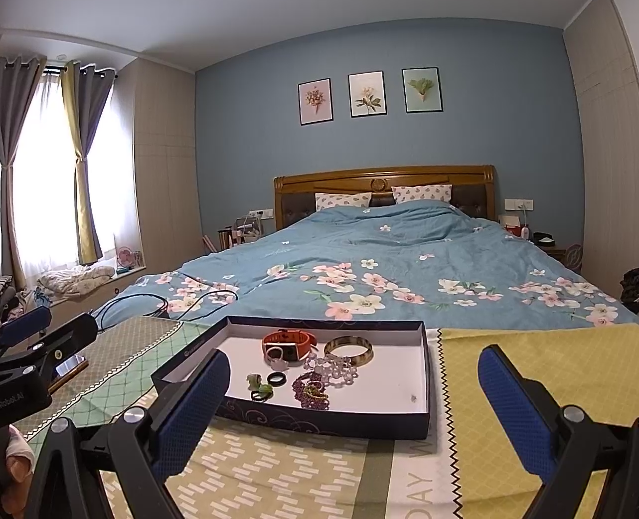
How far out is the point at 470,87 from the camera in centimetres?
193.8

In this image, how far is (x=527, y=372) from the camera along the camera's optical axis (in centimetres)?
26.8

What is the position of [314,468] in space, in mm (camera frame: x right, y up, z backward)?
(-9, -166, -203)

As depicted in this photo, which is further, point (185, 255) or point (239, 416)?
point (185, 255)

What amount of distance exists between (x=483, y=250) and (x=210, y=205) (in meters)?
2.590

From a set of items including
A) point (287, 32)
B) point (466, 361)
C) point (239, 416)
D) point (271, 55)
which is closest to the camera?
point (239, 416)

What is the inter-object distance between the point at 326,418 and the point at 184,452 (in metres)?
0.189

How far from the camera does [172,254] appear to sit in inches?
103.74

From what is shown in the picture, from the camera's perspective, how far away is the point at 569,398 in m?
0.205

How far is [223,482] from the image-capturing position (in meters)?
0.189

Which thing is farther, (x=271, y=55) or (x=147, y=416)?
(x=271, y=55)

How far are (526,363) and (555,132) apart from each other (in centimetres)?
248.9

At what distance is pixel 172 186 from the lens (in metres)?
2.599

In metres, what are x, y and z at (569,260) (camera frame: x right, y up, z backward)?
(2.020, 0.005, -1.883)

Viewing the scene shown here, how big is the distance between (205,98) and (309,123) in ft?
4.149

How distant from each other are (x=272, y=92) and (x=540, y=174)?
2409mm

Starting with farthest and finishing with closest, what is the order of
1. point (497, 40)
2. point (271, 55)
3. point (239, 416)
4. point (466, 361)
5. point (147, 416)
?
point (271, 55) → point (497, 40) → point (466, 361) → point (239, 416) → point (147, 416)

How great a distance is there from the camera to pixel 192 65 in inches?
98.54

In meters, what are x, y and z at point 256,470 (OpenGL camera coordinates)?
(-0.056, -0.170, -0.203)

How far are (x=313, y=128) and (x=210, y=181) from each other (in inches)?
46.41

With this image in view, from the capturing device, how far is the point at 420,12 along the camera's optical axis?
1815 millimetres

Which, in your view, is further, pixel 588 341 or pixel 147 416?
pixel 588 341

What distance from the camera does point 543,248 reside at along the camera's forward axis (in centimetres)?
185.1
